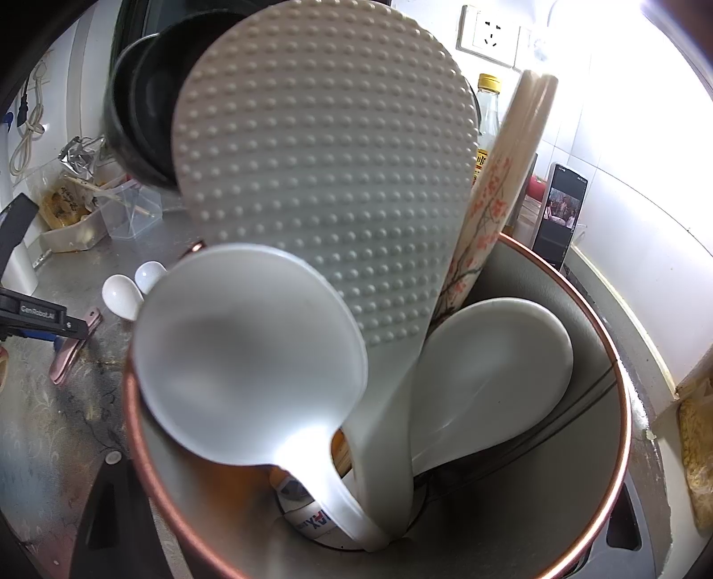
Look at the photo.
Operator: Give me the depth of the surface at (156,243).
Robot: 308 mm.
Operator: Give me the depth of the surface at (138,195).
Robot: 296 mm.
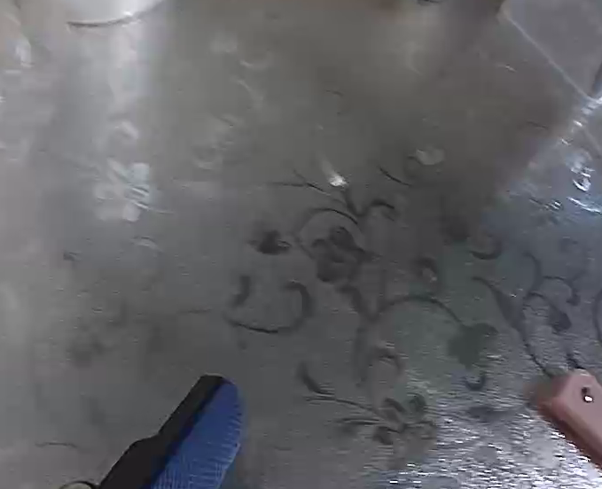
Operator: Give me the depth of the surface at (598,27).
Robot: 240 mm.
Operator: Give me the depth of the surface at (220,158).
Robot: 205 mm.
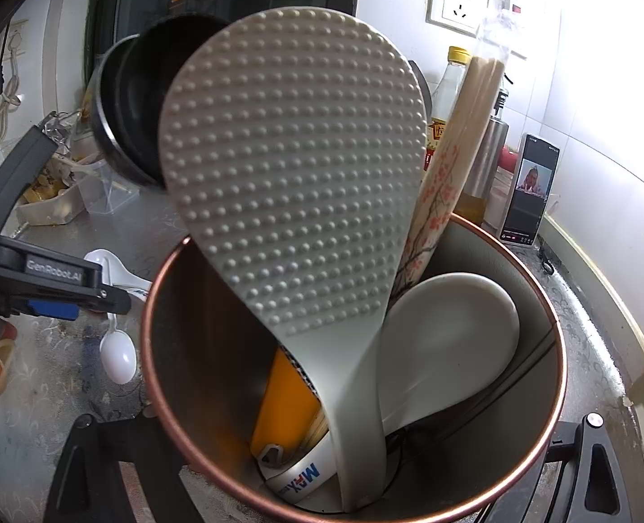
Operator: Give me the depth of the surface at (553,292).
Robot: 276 mm.
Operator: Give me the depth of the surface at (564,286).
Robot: 286 mm.
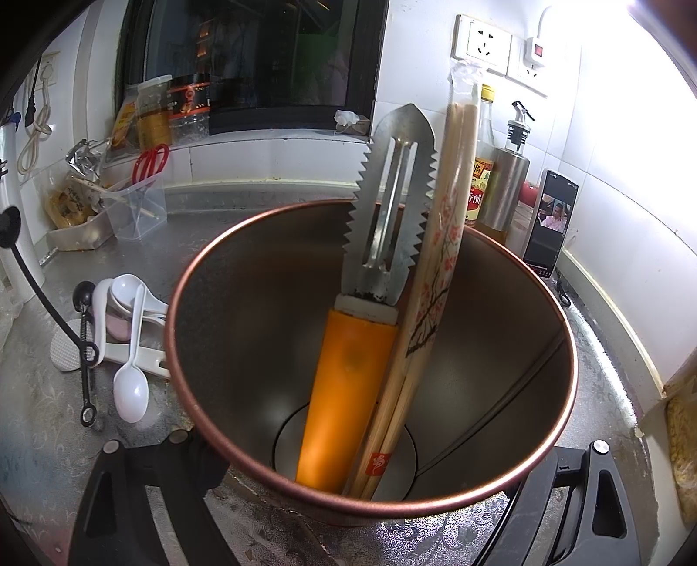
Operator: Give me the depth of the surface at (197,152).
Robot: 346 mm.
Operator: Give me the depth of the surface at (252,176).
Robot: 386 mm.
